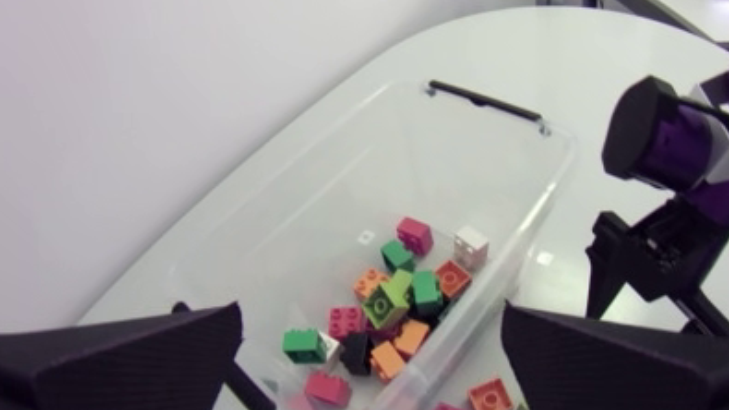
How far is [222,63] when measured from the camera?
56.4cm

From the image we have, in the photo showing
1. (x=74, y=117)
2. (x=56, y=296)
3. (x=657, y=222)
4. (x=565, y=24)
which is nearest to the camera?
(x=657, y=222)

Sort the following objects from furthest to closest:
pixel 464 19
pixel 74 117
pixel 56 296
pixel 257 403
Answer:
1. pixel 464 19
2. pixel 56 296
3. pixel 74 117
4. pixel 257 403

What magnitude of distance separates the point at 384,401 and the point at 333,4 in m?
0.67

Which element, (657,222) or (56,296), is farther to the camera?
(56,296)

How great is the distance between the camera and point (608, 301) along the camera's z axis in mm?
310

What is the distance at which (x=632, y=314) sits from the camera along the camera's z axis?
34.8cm

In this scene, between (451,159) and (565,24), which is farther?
(565,24)

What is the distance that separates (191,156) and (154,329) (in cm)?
57.1

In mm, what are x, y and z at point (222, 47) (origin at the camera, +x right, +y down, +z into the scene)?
(-206, -229, 553)

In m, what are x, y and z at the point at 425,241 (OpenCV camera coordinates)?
(0.065, 0.038, 0.440)

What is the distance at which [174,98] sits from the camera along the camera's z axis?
52.5 centimetres

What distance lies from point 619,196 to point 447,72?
0.38m

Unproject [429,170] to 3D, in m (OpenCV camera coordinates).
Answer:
(0.066, -0.035, 0.427)

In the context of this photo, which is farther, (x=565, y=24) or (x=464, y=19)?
(x=464, y=19)

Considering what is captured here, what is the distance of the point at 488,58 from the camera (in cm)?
71.1

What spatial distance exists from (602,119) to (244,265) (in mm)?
533

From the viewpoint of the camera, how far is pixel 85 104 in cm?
42.8

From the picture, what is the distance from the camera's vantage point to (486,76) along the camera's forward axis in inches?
26.28

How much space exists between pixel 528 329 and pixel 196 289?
26.0 centimetres

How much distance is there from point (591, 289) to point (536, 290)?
0.275ft

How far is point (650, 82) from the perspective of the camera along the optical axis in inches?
7.62

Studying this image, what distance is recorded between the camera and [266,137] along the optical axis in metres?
0.68
